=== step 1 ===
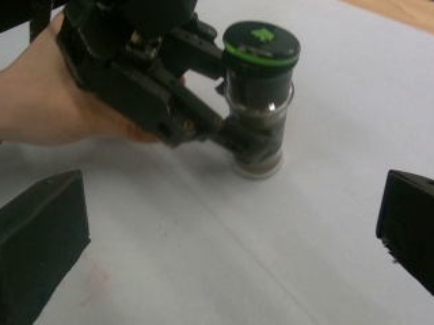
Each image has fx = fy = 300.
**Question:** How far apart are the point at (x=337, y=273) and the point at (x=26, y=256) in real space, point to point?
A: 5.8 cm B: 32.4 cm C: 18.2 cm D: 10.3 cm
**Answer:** C

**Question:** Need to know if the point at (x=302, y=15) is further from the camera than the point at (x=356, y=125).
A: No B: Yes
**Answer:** B

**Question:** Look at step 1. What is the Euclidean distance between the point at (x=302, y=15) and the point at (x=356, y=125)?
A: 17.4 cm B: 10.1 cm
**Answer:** A

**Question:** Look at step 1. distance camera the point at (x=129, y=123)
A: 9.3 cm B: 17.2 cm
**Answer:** B

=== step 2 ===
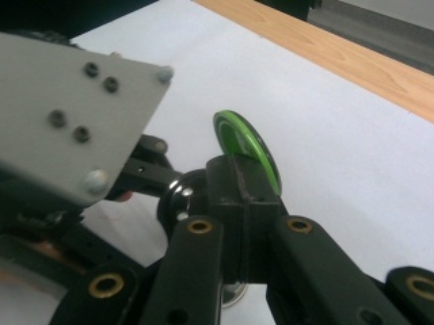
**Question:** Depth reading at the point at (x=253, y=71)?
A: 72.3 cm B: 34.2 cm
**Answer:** B

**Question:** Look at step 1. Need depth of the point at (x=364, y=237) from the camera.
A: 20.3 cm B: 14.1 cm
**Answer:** A

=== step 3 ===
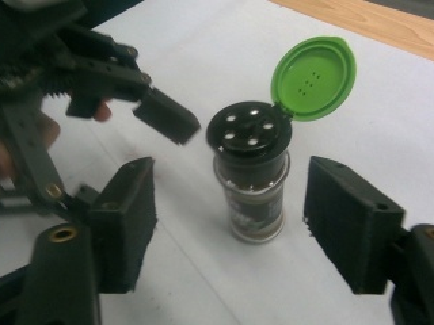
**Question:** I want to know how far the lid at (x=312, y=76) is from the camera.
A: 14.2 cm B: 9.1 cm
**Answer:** A

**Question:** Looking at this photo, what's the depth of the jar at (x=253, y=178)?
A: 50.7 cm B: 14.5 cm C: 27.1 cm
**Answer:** B

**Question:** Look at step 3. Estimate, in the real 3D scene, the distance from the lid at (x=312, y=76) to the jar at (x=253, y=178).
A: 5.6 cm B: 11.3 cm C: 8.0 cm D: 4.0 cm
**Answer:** A

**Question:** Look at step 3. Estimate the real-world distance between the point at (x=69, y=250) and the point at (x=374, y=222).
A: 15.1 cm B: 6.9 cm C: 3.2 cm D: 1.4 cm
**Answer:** B

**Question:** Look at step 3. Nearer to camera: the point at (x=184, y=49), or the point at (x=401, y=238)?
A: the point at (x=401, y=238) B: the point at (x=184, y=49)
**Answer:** A

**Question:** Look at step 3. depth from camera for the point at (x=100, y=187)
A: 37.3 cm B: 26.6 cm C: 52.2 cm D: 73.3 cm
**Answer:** B

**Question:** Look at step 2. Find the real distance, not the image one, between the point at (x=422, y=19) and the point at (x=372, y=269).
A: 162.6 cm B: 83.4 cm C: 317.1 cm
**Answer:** A

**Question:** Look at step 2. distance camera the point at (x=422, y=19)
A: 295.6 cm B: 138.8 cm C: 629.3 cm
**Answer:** B

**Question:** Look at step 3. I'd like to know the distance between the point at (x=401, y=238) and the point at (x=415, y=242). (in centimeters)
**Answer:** 0.5 cm

